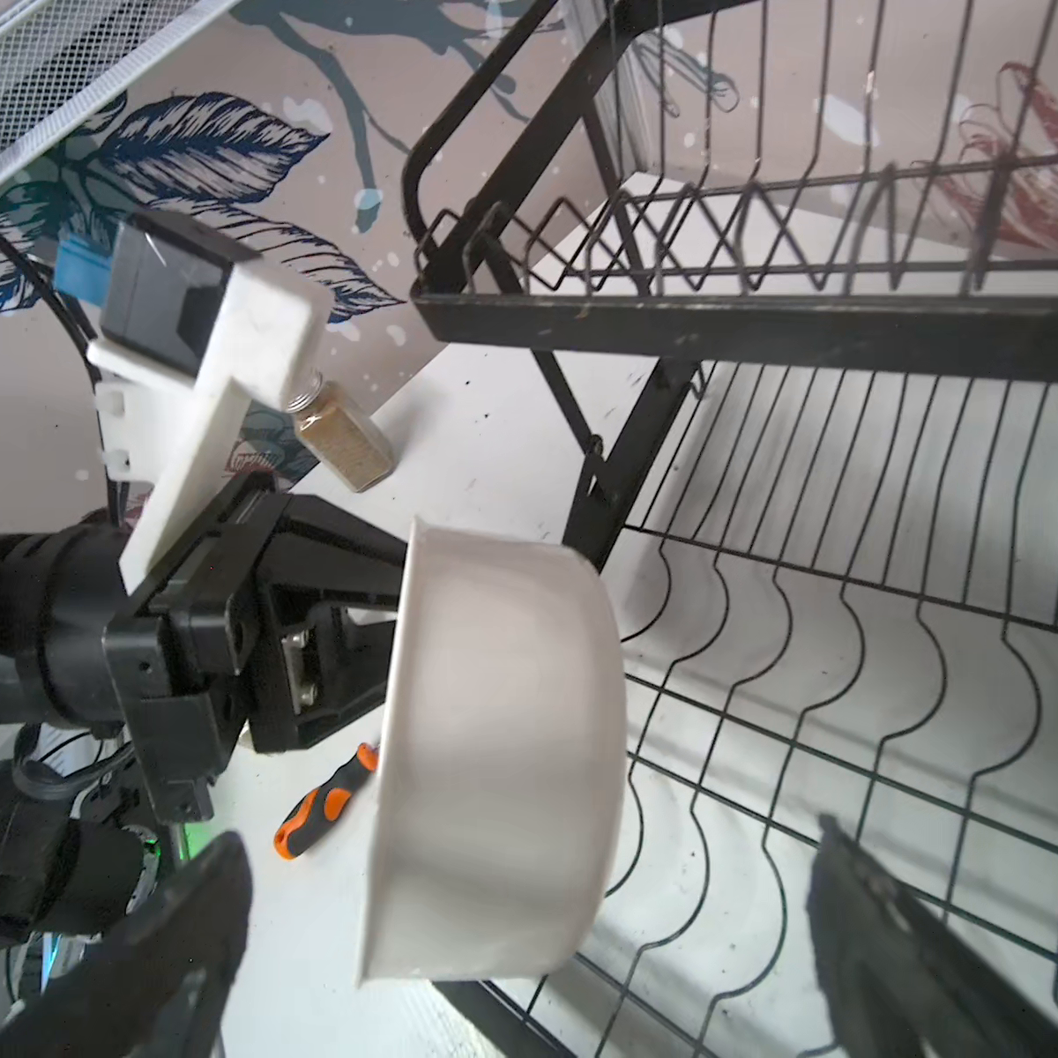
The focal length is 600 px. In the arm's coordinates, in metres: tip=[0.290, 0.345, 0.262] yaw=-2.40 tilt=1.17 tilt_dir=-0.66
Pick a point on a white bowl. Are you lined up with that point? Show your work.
White bowl: at (502, 714)
Going straight down, the gripper lands at: (590, 894)
Offset right in the image ≈ -0.008 m
Offset up in the image ≈ 0.027 m
Image right, in the arm's axes = (cos(yaw), sin(yaw)) = (cos(-2.40), sin(-2.40)) = (-0.737, -0.675)
Image up, in the arm's axes = (-sin(yaw), cos(yaw)) = (0.675, -0.737)
Move = offset right × image right + offset up × image up = -0.008 × (-0.737, -0.675) + 0.027 × (0.675, -0.737) = (0.024, -0.014) m
Goal = tip + move = (0.290, 0.345) + (0.024, -0.014) = (0.314, 0.331) m
Length of the move = √(0.024² + (-0.014)²) = 0.028 m
Lined up (within 0.02 m)? 0.028 ≥ 0.02, so no
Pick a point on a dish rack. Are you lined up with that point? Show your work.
Dish rack: at (926, 523)
Going straight down, the gripper lands at: (590, 894)
Offset right in the image ≈ 0.149 m
Offset up in the image ≈ 0.179 m
Image right, in the arm's axes = (cos(yaw), sin(yaw)) = (cos(-2.40), sin(-2.40)) = (-0.737, -0.675)
Image up, in the arm's axes = (-sin(yaw), cos(yaw)) = (0.675, -0.737)
Move = offset right × image right + offset up × image up = 0.149 × (-0.737, -0.675) + 0.179 × (0.675, -0.737) = (0.011, -0.232) m
Goal = tip + move = (0.290, 0.345) + (0.011, -0.232) = (0.301, 0.113) m
Length of the move = √(0.011² + (-0.232)²) = 0.232 m
Lined up (within 0.02 m)? 0.232 ≥ 0.02, so no
